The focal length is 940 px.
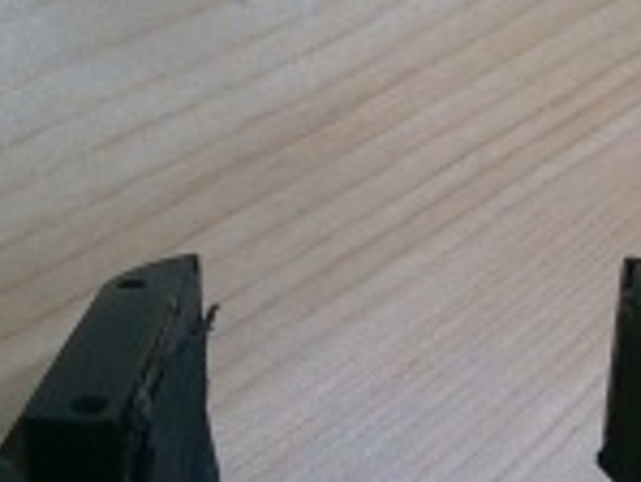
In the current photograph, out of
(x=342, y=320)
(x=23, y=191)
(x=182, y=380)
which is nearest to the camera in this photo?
(x=182, y=380)

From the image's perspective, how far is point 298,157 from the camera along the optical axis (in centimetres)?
14.5

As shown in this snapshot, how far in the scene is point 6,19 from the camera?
0.125 m

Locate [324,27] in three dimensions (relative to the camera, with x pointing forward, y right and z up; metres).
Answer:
(0.149, 0.001, 0.033)

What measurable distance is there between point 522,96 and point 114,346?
0.106m

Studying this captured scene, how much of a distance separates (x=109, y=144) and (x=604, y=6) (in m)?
0.100

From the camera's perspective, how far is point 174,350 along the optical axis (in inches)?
3.45

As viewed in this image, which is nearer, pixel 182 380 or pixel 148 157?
pixel 182 380

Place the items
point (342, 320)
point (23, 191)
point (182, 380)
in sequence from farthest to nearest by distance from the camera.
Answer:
1. point (342, 320)
2. point (23, 191)
3. point (182, 380)

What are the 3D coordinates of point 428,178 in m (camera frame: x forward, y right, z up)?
(0.157, 0.018, 0.010)

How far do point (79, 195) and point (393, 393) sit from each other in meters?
0.059

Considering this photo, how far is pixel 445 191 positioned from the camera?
0.159 metres

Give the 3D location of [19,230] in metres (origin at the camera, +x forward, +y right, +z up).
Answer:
(0.124, -0.040, 0.001)

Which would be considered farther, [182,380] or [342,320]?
[342,320]

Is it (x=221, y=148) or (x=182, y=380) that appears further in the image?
(x=221, y=148)

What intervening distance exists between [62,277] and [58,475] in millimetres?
56

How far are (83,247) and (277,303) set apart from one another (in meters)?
0.031

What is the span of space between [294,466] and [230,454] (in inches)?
0.44

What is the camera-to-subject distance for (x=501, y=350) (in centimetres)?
16.3

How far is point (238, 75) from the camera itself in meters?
0.141

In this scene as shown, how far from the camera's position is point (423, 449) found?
15.4cm

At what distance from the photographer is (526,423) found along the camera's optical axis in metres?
0.165

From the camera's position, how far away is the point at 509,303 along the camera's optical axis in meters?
0.165
